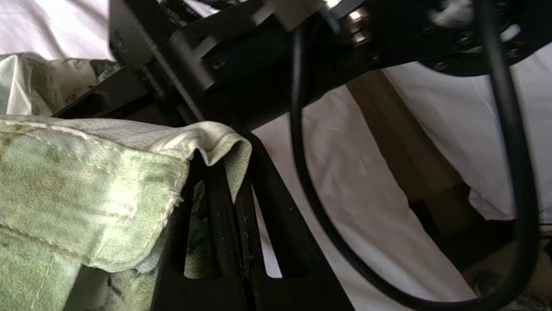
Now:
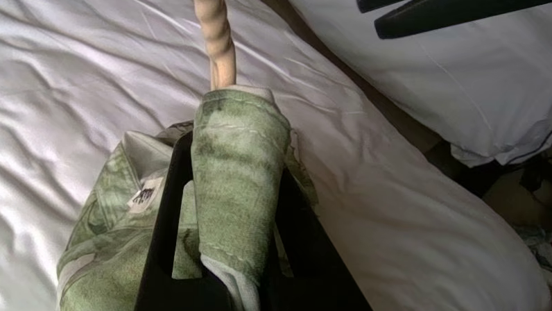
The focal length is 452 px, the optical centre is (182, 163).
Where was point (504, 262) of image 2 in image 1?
out of view
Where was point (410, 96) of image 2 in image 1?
[439, 124]
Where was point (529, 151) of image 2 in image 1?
out of view
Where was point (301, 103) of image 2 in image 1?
hidden
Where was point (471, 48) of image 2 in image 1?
[524, 88]
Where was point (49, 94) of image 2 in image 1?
out of view
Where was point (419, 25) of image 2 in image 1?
moved
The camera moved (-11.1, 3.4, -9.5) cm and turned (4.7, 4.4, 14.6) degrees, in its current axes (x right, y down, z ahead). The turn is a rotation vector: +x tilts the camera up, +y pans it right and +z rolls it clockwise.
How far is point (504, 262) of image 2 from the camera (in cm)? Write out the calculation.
Same point in image 1: out of view, so can't triangulate
Depth ~ 51.4 cm
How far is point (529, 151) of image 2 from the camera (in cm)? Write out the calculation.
Same point in image 1: out of view, so can't triangulate
Depth ~ 100.5 cm
